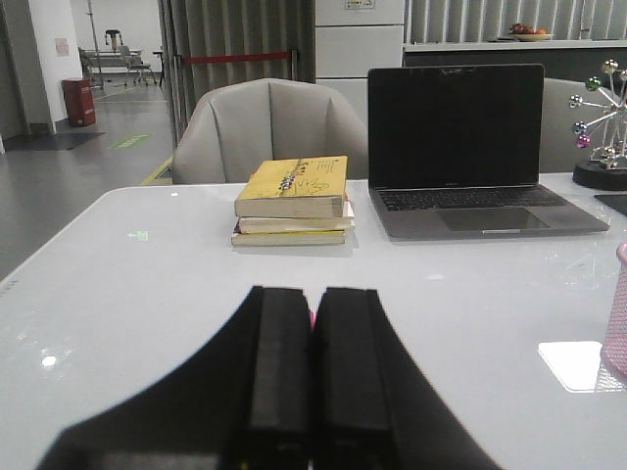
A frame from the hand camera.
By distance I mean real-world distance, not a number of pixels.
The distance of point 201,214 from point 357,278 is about thirty-two centimetres.
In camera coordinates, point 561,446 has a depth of thirty-three centimetres.
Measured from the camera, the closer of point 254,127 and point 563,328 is point 563,328.
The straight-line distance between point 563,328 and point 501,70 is fifty centimetres.
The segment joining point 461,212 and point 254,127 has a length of sixty-two centimetres.
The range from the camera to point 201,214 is seventy-seven centimetres.
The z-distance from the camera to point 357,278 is fifty-six centimetres.
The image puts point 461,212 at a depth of seventy-two centimetres.
